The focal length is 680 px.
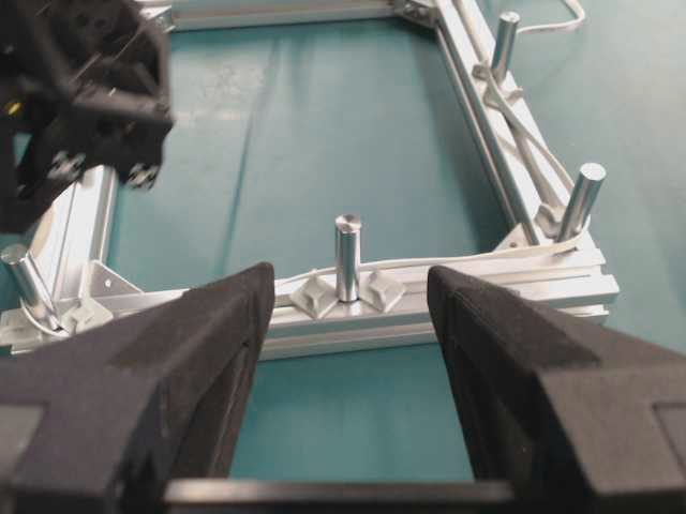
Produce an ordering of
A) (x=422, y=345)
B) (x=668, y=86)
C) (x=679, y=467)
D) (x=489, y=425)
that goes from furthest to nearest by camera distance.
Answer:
(x=668, y=86) > (x=422, y=345) > (x=489, y=425) > (x=679, y=467)

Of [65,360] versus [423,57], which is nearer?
[65,360]

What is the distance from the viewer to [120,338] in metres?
0.103

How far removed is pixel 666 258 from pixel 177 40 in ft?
1.359

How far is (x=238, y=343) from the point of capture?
0.130 m

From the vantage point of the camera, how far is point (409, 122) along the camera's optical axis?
49.5cm

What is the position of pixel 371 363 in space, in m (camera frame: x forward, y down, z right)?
(0.359, 0.058, 0.021)

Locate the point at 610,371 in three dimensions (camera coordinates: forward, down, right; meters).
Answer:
(0.093, 0.016, 0.038)

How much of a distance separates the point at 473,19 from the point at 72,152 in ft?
1.227

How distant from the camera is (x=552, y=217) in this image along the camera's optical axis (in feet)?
1.234

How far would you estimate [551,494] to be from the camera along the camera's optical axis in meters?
0.093

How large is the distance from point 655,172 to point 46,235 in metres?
0.385

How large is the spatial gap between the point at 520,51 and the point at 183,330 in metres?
0.509

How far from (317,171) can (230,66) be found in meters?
0.148

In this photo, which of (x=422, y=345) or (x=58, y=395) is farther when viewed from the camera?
(x=422, y=345)

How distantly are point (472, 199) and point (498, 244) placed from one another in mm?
62

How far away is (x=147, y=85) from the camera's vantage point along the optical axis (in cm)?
26.5

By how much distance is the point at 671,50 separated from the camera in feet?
1.816

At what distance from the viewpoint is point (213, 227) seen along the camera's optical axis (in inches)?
16.79

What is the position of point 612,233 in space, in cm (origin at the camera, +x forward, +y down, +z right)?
(41.6, -1.2, 17.2)

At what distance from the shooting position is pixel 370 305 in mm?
344

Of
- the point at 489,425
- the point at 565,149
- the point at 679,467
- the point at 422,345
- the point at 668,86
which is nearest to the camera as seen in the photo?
the point at 679,467

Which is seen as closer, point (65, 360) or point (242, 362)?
point (65, 360)
